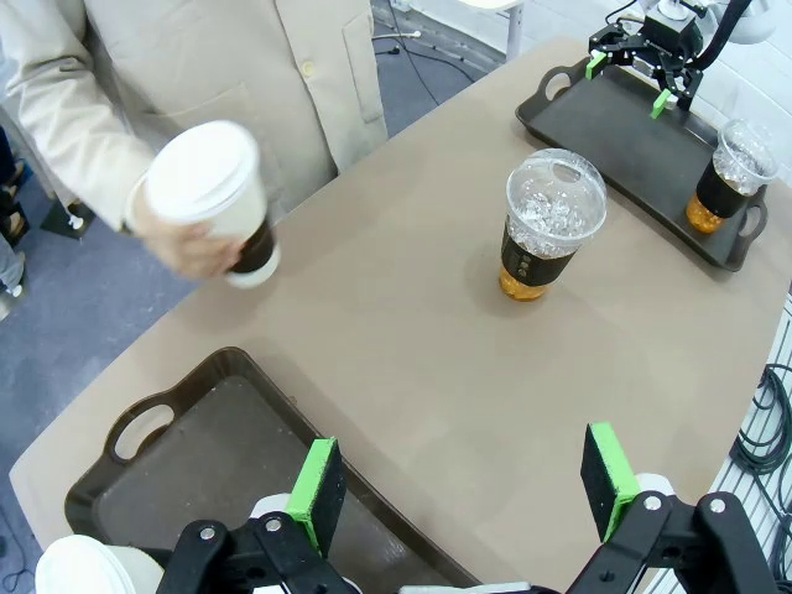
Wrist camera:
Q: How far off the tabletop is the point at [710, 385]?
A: 0 mm
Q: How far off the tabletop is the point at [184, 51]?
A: 222 mm
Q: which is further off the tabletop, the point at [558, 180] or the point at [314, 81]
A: the point at [558, 180]
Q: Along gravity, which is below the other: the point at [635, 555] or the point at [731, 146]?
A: the point at [731, 146]
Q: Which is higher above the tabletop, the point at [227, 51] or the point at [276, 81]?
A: the point at [227, 51]
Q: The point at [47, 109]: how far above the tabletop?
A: 243 mm
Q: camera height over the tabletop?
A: 435 mm
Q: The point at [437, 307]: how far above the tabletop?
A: 0 mm
